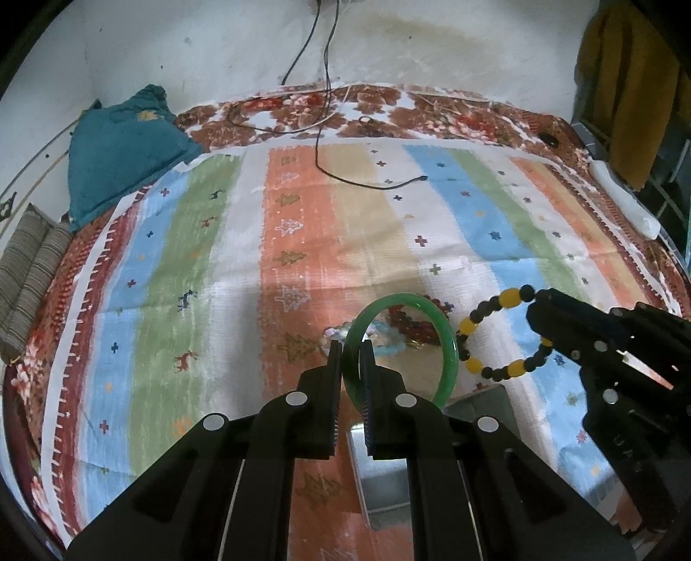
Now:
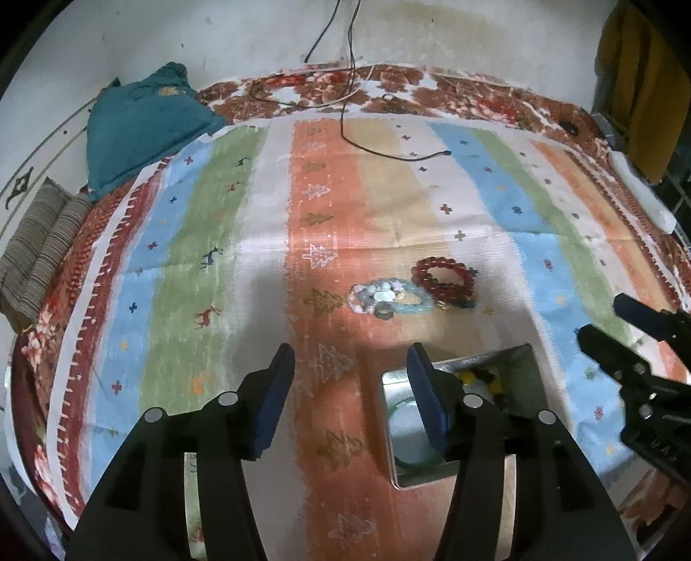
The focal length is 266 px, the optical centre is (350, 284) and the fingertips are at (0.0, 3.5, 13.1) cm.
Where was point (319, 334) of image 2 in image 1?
[292, 381]
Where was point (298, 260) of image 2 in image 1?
[271, 303]
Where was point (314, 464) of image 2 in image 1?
[294, 504]
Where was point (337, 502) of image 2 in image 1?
[318, 538]
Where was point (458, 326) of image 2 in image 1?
[432, 366]
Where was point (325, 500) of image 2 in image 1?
[306, 536]
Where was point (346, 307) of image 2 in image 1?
[319, 352]
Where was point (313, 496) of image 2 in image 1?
[294, 533]
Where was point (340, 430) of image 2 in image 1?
[317, 472]
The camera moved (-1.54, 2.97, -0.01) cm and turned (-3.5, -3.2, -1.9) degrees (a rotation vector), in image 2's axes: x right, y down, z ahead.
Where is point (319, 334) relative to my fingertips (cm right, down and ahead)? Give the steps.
Match in image 1: (292, 381)
Lens distortion: too large to triangulate
Estimated depth ≈ 25.9 cm
Right of the camera = (x - centre x) × depth / focal length = (319 - 350) × 25.9 / 266 = -3.0 cm
Down from the camera = (y - centre y) × depth / focal length = (334 - 284) × 25.9 / 266 = 4.9 cm
Offset = (right, down, depth) - fingertips = (-3.0, 4.9, 25.9) - (0.0, 3.5, 13.1) = (-3.0, 1.4, 12.8) cm
Between the fingers? no
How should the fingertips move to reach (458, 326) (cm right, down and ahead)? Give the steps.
Match in image 1: (432, 366)
Lens distortion: too large to triangulate
Estimated depth ≈ 27.3 cm
Right of the camera ≈ 12.0 cm
Down from the camera ≈ 4.6 cm
Offset = (right, down, depth) - fingertips = (12.0, 4.6, 27.3) - (0.0, 3.5, 13.1) = (12.0, 1.1, 14.2) cm
Between the fingers? no
